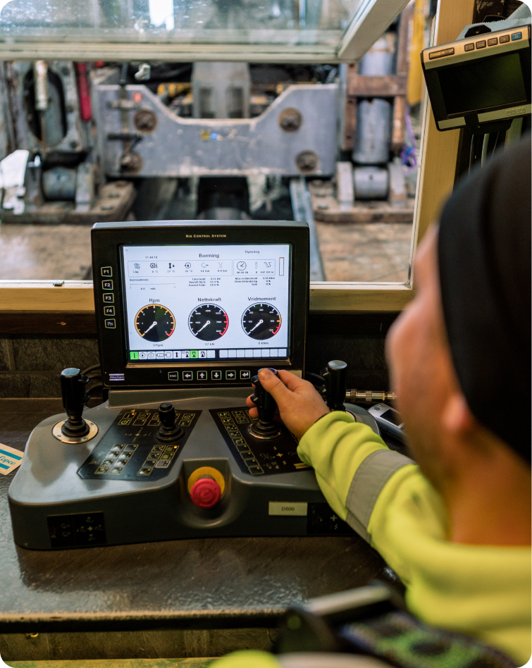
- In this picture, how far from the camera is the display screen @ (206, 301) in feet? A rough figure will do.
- Somewhere near 4 ft.
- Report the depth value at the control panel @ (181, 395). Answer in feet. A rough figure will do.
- 4 ft, roughly.
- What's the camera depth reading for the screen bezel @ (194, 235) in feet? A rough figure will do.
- Depth: 4 ft.
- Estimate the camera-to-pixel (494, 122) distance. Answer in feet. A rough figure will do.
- Maybe 4 ft.
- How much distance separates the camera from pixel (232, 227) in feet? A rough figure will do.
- Somewhere near 4 ft.
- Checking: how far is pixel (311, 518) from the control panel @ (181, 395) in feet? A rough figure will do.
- Looks like 1 ft.
